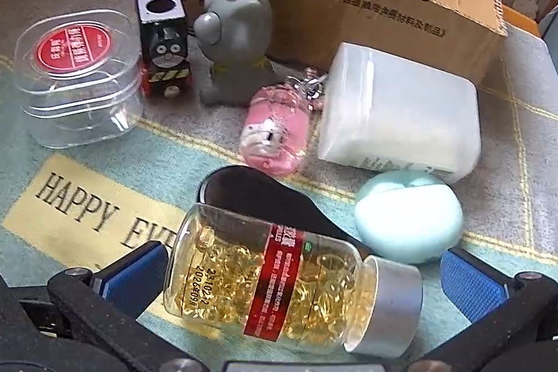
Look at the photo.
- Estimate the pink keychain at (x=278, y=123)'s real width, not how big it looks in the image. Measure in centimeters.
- Somewhere near 3.3 centimeters.
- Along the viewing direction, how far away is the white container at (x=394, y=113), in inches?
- Depth: 8.3 inches.
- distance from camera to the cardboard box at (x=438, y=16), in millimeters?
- About 227 millimeters from the camera.
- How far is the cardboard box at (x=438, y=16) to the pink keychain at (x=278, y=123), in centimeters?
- Estimated: 11.2 centimeters.
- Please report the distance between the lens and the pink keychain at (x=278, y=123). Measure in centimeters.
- I'd estimate 20.6 centimeters.
